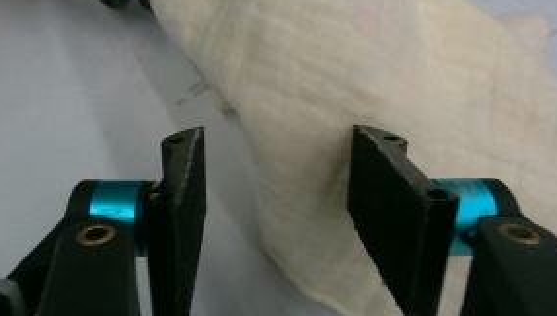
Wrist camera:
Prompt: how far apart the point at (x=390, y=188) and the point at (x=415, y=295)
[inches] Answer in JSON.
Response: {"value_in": 0.8}

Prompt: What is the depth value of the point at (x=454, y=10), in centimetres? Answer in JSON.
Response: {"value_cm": 16.8}

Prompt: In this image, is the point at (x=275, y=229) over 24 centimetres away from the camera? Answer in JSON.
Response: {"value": false}

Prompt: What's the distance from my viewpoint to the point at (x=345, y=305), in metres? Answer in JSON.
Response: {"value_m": 0.110}

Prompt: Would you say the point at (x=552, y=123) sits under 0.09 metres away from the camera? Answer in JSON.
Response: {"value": false}

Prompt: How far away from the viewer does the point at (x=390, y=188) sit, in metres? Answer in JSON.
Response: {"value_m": 0.084}

